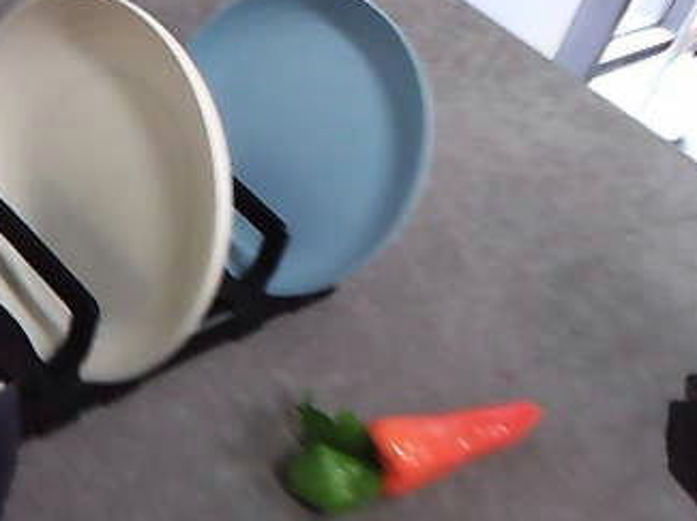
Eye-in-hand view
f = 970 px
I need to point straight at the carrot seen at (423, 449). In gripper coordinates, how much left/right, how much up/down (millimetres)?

It's 40 millimetres to the right and 235 millimetres down in the gripper's frame.

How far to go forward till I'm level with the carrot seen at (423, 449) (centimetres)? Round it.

Around 34 centimetres to go.

